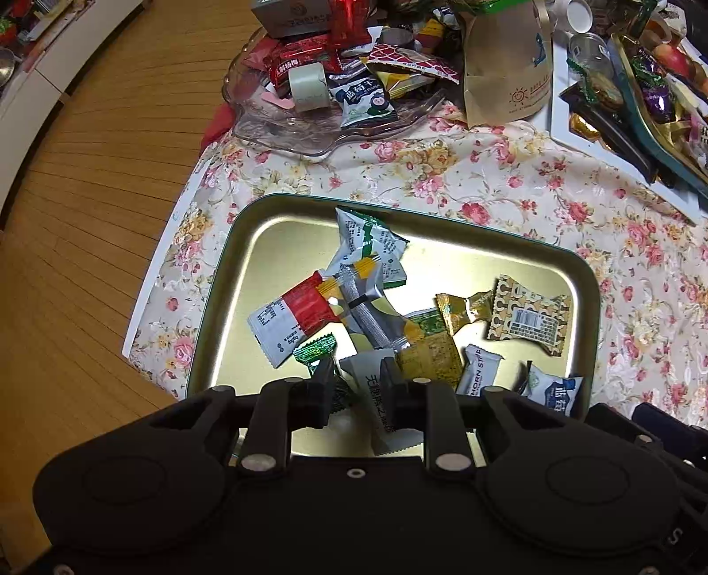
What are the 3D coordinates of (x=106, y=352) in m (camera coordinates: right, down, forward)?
(-0.598, 0.153, 0.610)

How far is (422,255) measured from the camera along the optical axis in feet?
0.86

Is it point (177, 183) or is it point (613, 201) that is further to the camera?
point (177, 183)

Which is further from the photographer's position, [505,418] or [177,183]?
[177,183]

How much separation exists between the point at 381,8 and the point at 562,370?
16.86 inches

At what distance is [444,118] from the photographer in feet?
0.91

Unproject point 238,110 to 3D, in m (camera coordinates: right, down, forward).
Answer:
(-0.121, -0.180, 0.284)

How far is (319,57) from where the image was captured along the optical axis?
0.896 feet

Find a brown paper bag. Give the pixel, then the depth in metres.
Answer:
[505,71], 0.225 metres

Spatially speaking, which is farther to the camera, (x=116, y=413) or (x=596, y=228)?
(x=116, y=413)

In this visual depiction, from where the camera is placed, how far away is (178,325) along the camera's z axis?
0.871ft

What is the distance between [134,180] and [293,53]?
0.68 m

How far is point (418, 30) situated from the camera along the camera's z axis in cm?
29.9

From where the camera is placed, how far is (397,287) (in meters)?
0.26

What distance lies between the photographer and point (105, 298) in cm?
63.7

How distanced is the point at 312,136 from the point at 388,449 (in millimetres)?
264

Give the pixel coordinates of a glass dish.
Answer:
(283, 128)

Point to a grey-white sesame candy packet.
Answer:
[376,398]

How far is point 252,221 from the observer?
0.879ft

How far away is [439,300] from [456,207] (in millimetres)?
86
